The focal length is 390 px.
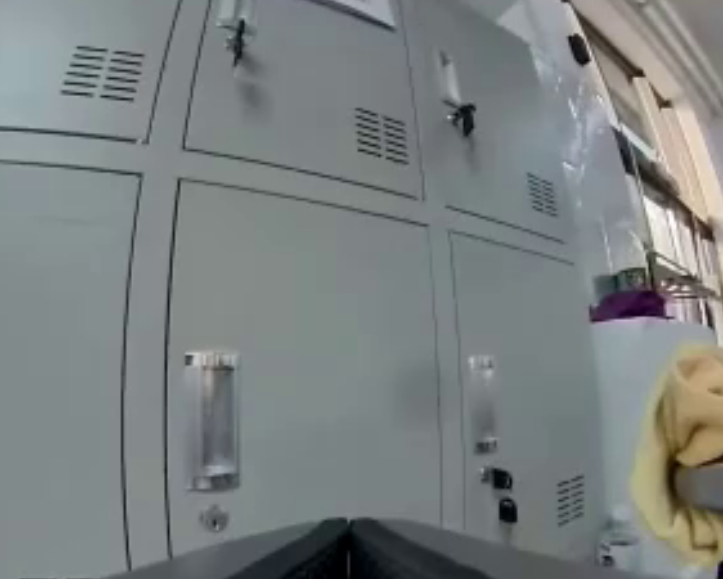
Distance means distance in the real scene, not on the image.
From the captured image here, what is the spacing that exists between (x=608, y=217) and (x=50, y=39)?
3.285 feet

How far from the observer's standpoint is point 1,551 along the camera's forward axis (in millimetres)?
171

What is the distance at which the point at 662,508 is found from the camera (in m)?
0.156

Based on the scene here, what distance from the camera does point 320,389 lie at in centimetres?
32.5

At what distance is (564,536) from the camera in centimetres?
43.9

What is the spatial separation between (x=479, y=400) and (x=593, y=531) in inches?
12.91

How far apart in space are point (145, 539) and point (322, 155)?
0.376 meters

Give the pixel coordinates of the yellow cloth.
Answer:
(703, 423)

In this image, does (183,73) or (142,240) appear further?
(183,73)

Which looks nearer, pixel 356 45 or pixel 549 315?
pixel 356 45

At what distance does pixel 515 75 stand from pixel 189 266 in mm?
654

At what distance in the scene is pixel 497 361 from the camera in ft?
1.438

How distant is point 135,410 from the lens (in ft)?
0.816

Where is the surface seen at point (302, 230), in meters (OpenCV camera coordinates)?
(-0.054, -0.055, 0.354)

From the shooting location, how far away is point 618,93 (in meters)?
3.669

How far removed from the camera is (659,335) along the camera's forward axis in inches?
20.39

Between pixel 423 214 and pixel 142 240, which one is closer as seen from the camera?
pixel 142 240

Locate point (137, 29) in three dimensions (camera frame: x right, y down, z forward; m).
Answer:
(-0.215, -0.264, 0.319)
